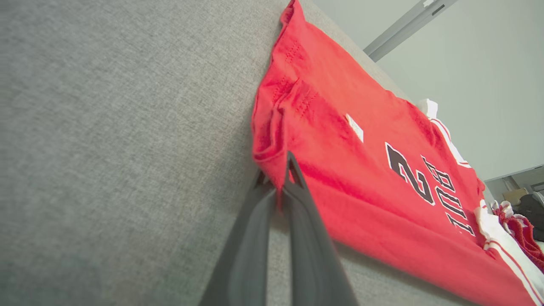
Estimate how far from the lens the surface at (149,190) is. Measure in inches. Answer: I'd estimate 3.5 inches.
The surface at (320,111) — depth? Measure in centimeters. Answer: Roughly 15.9 centimeters.
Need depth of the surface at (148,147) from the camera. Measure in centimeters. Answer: Somewhere near 9.4 centimeters.
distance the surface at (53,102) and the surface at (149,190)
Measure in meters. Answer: Approximately 0.053 meters.
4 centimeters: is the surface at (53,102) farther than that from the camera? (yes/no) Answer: yes
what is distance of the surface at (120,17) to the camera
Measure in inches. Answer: The surface at (120,17) sits about 4.3 inches away.
